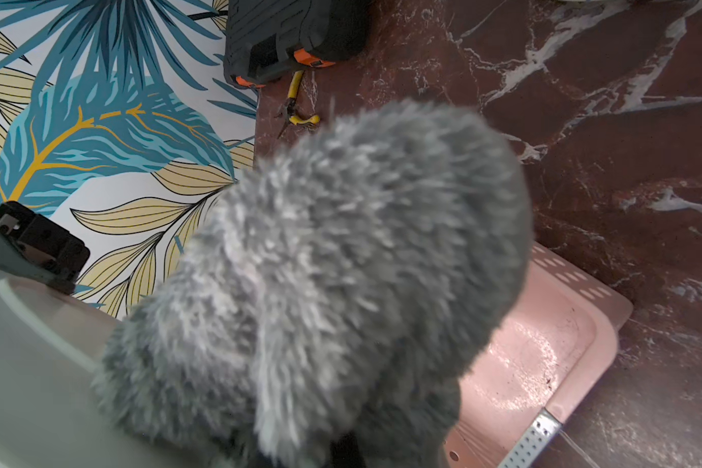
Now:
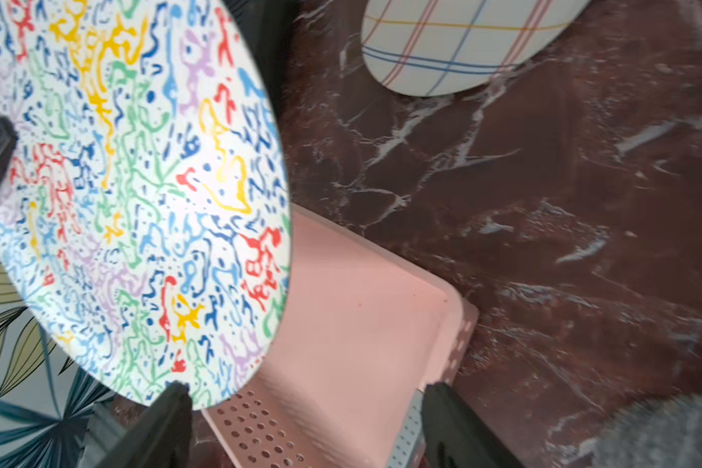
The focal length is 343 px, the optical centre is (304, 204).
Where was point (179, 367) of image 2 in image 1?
hidden
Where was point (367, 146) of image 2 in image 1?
[487, 73]
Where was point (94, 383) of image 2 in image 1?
hidden
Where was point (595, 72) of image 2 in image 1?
out of view
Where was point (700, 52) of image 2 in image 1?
out of view
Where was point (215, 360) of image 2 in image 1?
hidden
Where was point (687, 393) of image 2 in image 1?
out of view
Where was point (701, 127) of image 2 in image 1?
out of view
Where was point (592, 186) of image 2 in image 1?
out of view
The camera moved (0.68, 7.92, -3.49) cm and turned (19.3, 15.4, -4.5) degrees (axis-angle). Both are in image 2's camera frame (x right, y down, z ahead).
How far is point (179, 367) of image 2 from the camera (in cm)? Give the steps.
In image 1: hidden, so can't triangulate
Depth ~ 19.5 cm
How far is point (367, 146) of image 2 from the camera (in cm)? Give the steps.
In image 1: (487, 73)
Lens distortion: small, but non-square pixels can throw off triangulation
Depth ~ 41.0 cm
